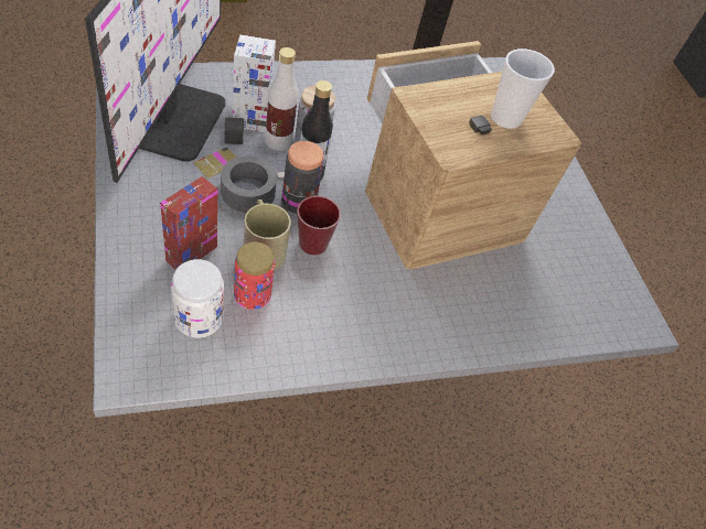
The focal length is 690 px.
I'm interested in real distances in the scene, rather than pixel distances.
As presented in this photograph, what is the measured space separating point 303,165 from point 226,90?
41.9cm

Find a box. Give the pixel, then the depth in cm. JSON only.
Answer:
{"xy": [190, 223], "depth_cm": 116.4}

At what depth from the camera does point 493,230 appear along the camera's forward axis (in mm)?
1339

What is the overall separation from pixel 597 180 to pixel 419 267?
5.583ft

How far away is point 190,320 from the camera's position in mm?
1122

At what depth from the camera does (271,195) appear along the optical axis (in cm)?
136.0

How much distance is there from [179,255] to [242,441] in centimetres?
87.2

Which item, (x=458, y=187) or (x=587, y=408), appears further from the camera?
(x=587, y=408)

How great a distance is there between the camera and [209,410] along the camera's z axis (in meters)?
1.944

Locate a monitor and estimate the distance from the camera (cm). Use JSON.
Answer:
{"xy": [150, 75], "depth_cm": 125.5}

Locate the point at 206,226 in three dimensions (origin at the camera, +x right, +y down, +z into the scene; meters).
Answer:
(-0.262, -0.068, 1.215)

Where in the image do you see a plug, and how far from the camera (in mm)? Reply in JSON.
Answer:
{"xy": [480, 125], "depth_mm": 1182}

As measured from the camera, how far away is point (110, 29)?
1.043 meters

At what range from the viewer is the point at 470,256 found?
1.382 meters

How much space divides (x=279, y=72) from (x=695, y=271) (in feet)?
6.235

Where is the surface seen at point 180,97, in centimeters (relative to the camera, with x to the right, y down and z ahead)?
(-38.5, -37.3, 151.1)

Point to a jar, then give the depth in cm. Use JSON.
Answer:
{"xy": [254, 276], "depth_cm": 114.3}

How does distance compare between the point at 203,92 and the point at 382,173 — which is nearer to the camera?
the point at 382,173

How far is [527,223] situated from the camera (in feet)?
4.482

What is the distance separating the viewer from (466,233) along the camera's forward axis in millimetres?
1305

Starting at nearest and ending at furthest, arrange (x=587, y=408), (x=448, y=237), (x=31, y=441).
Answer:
(x=448, y=237) < (x=31, y=441) < (x=587, y=408)
